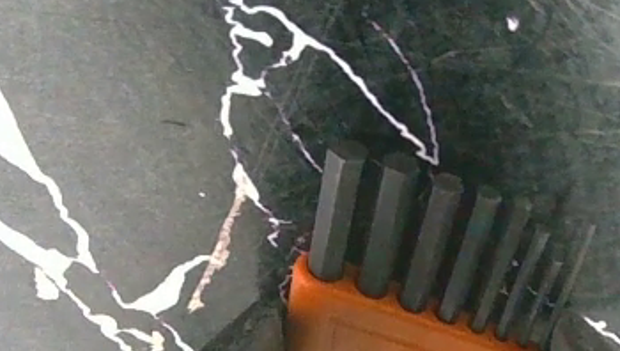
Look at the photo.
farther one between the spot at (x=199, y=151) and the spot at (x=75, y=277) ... The spot at (x=75, y=277).
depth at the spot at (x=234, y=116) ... 4.9 inches.
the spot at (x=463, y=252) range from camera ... 5.0 inches.
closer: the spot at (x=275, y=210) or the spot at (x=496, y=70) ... The spot at (x=496, y=70).
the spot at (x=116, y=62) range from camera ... 4.9 inches.
